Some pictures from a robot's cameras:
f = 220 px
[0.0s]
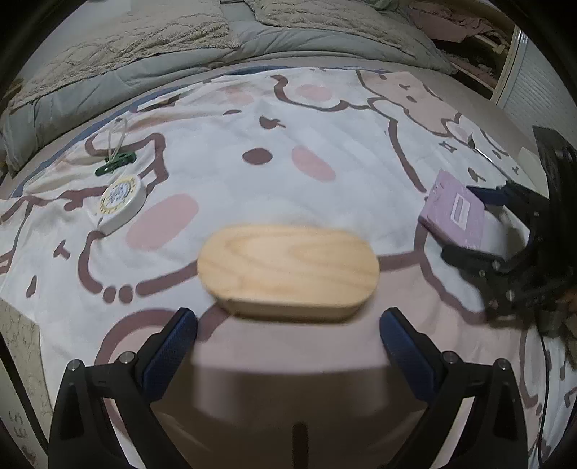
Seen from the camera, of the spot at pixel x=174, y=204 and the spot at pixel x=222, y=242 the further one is the spot at pixel x=174, y=204.
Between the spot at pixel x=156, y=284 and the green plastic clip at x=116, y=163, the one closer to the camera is the spot at pixel x=156, y=284.
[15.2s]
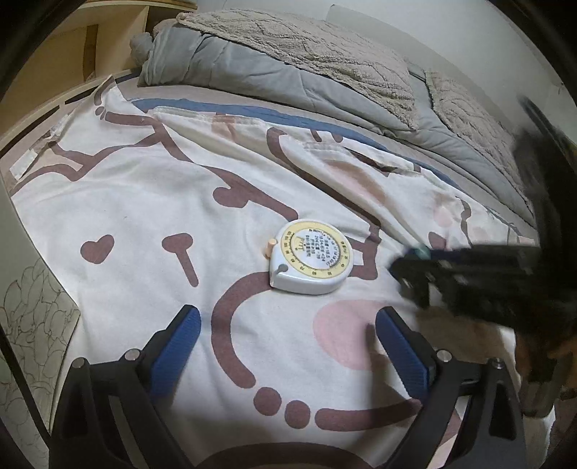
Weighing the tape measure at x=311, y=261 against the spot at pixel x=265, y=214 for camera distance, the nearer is the tape measure at x=311, y=261.
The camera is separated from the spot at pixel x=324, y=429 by 0.074 metres.
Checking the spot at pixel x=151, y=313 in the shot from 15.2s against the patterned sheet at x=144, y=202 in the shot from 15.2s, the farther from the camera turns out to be the patterned sheet at x=144, y=202 in the shot from 15.2s.
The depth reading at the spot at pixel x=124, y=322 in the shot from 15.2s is 0.085 metres.
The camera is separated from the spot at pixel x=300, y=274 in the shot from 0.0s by 0.102 metres.
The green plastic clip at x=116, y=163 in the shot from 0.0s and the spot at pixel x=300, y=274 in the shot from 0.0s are 0.224 metres apart.
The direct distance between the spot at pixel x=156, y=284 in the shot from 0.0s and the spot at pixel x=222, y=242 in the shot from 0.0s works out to 0.053 metres.
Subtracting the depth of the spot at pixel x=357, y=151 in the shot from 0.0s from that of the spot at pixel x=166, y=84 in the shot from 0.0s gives 0.176 metres.
